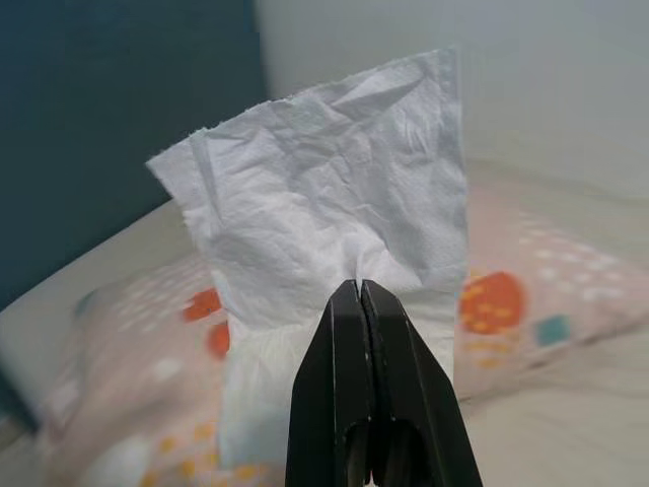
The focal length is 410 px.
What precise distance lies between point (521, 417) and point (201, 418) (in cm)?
32.2

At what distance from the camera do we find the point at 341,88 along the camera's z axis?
124 millimetres

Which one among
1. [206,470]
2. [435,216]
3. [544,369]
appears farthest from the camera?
[544,369]

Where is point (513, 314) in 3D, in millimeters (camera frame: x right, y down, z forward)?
(181, 73, 403)

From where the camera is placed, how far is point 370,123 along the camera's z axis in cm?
12.4

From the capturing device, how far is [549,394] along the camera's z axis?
1.474 ft

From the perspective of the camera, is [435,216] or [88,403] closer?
[435,216]

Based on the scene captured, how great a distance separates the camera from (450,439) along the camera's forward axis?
66mm

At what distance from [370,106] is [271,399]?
0.09 metres

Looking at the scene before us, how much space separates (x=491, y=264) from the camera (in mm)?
429

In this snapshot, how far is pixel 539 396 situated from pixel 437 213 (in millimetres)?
419

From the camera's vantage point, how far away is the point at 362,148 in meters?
0.13

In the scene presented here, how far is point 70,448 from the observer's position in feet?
1.24

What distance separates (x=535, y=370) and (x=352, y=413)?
47.8 centimetres

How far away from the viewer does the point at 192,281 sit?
0.50 m

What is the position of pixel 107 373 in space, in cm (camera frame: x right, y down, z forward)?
(-21.8, 13.5, 41.4)

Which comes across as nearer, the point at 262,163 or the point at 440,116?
the point at 440,116
